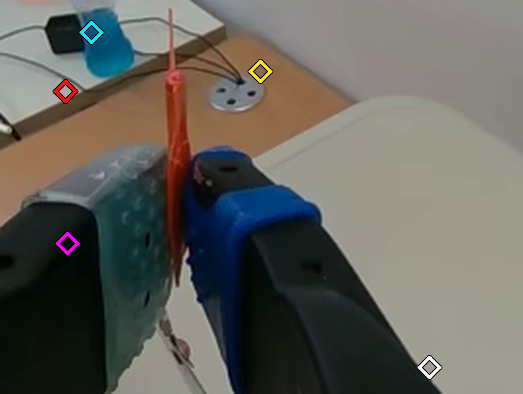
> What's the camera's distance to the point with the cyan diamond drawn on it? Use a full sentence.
The camera is separated from the point with the cyan diamond drawn on it by 41.1 in.
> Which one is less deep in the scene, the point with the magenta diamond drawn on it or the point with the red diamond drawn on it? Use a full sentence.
Between the point with the magenta diamond drawn on it and the point with the red diamond drawn on it, the one more in the foreground is the point with the magenta diamond drawn on it.
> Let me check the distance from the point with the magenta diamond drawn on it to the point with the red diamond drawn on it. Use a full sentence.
The point with the red diamond drawn on it lies at a distance from the point with the magenta diamond drawn on it of about 39.3 in.
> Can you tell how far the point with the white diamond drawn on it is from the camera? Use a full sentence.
From the lens, the point with the white diamond drawn on it is about 17.9 in away.
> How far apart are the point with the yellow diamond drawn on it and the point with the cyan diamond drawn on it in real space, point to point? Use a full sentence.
As the crow flies, the point with the yellow diamond drawn on it to the point with the cyan diamond drawn on it is 9.4 in.
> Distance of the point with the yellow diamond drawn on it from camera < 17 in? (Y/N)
N.
